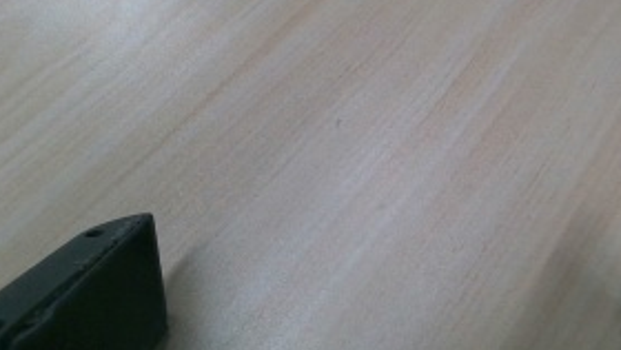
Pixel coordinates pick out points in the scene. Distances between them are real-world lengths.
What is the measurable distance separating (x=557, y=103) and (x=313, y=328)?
8.3 centimetres

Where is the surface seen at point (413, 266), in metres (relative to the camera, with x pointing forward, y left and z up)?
(0.101, -0.022, -0.020)

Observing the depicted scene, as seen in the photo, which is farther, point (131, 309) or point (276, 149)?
point (276, 149)

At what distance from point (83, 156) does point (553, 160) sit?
113mm

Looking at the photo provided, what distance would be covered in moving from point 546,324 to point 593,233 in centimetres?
2.4

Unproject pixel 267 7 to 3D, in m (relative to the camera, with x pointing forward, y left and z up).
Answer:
(0.142, 0.012, 0.048)

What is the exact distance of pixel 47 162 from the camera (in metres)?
0.122

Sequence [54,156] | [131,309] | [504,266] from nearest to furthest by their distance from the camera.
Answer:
[131,309], [504,266], [54,156]

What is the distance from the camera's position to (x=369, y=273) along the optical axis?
4.00 inches

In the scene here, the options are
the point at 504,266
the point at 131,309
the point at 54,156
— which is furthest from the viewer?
the point at 54,156

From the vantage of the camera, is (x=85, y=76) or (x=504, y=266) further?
(x=85, y=76)

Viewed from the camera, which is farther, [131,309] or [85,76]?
[85,76]

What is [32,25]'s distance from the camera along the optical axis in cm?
14.5

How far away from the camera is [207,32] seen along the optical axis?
0.456 ft

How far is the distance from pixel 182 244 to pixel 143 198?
1.6 centimetres

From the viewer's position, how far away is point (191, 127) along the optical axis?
0.123m

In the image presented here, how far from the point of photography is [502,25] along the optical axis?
0.133m

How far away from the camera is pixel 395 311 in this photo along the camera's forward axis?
97 millimetres

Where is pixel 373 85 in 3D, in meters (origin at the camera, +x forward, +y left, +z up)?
(0.126, -0.017, 0.023)

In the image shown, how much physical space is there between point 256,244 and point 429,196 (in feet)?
0.133

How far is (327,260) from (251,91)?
0.050 meters

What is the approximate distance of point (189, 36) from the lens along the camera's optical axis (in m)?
0.139

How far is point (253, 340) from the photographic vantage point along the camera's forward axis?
9.7cm
